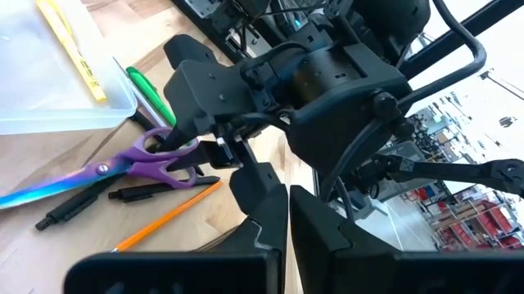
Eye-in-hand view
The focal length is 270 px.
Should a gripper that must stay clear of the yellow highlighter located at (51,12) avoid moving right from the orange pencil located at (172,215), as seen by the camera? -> no
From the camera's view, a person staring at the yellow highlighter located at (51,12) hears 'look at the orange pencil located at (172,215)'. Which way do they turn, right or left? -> right
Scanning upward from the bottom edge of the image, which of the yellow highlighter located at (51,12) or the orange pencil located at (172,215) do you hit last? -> the yellow highlighter
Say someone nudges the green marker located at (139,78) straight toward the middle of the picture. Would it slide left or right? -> right
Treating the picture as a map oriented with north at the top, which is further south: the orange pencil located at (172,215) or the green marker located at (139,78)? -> the orange pencil
